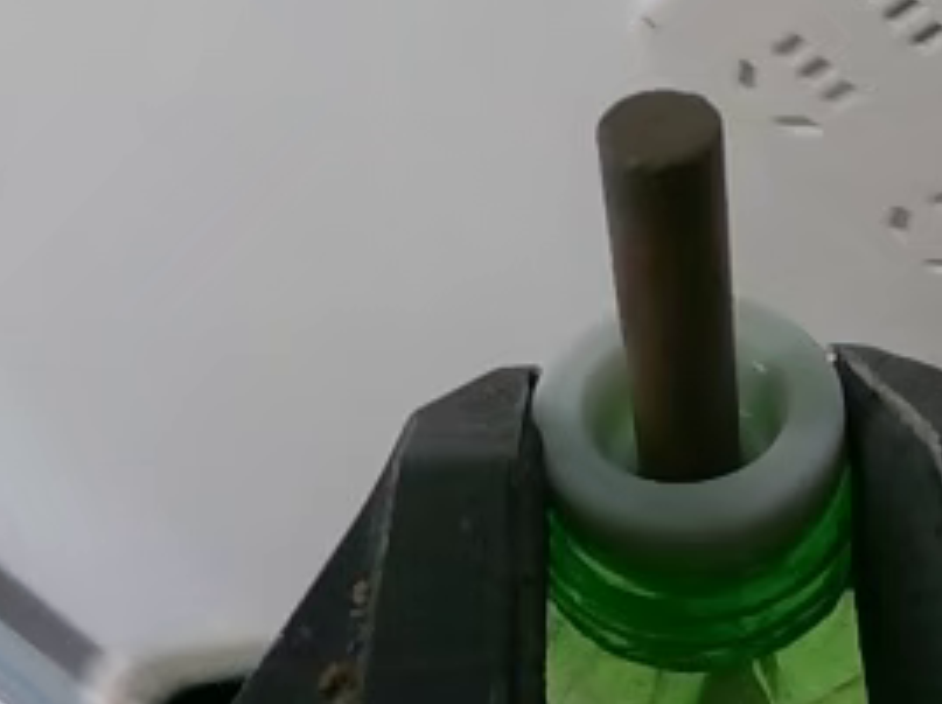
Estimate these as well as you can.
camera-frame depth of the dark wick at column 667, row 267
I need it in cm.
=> About 8.3 cm.
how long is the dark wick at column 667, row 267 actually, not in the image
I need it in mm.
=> About 25 mm.
